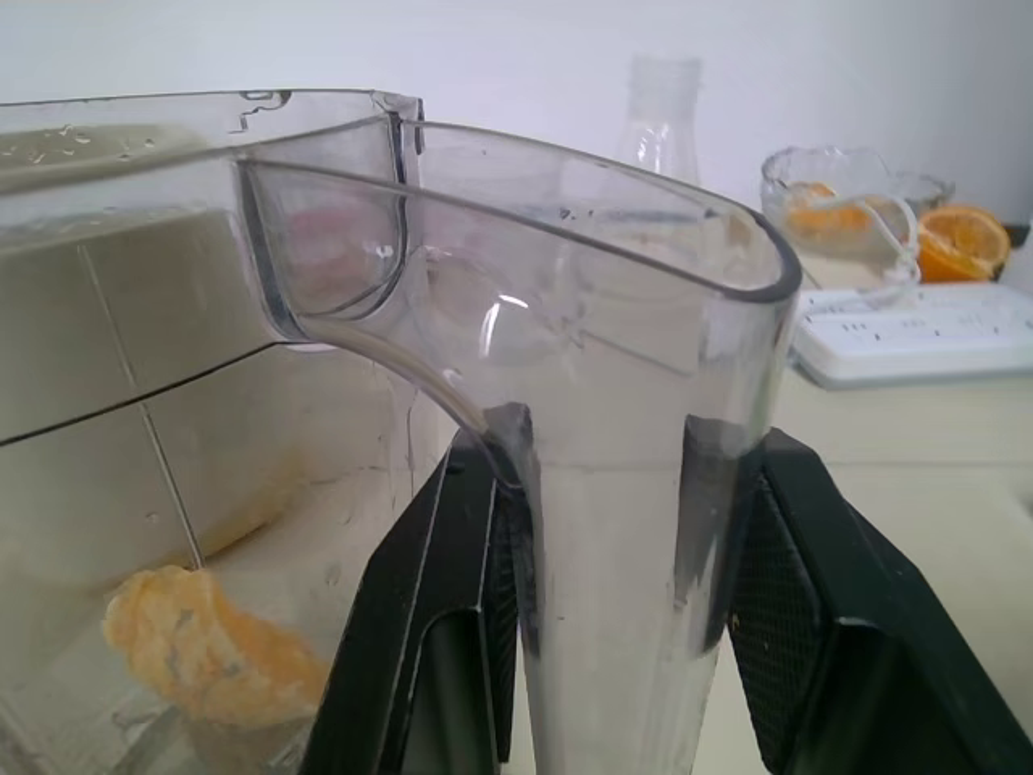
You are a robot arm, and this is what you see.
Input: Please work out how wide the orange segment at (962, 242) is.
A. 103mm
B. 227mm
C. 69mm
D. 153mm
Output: C
